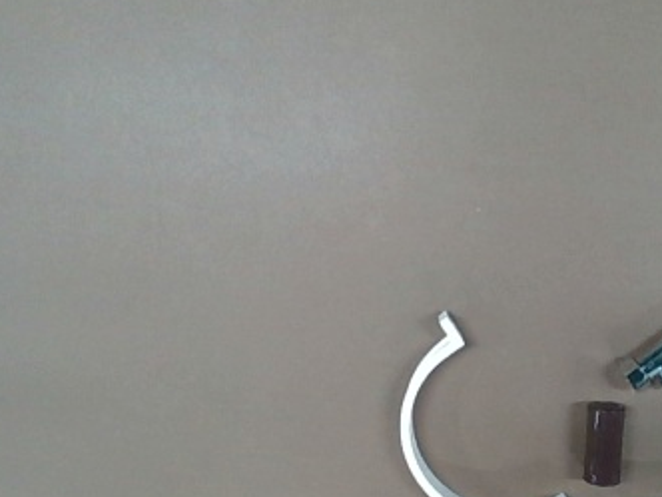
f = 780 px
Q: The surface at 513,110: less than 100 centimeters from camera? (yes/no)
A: Yes.
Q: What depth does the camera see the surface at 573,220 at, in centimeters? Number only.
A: 57.6
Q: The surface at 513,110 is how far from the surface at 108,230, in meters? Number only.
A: 0.331
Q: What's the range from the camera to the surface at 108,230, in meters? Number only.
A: 0.648
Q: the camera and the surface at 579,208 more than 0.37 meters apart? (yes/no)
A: Yes.
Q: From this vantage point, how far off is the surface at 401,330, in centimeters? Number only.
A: 60.6
